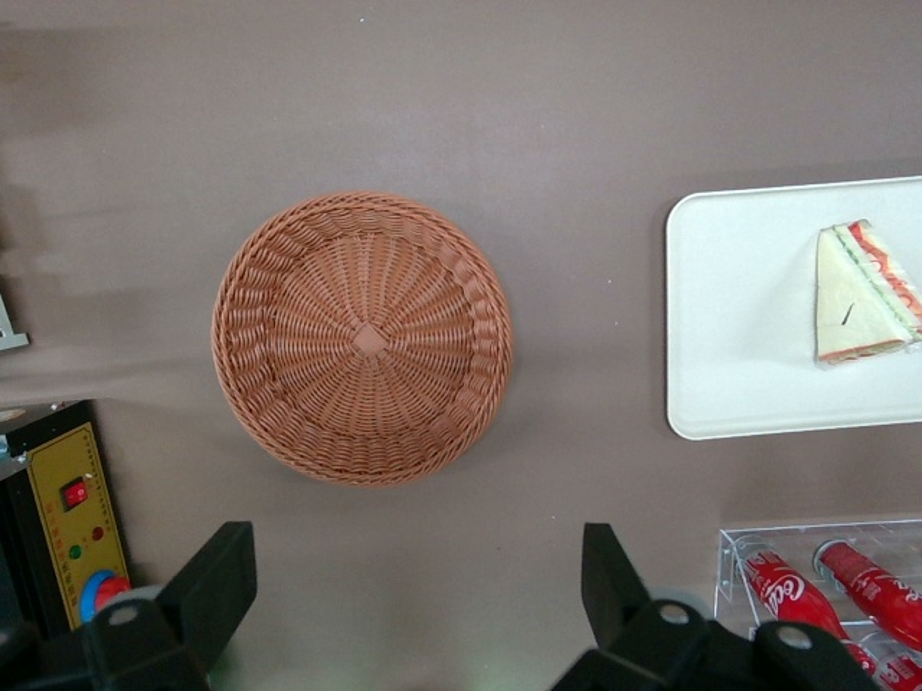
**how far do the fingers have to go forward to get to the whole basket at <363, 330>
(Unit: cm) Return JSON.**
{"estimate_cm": 42.7}

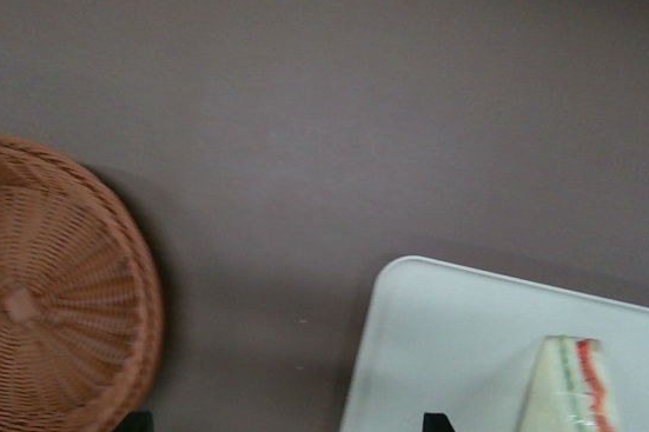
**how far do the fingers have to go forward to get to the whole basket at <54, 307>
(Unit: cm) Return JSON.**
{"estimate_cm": 25.7}

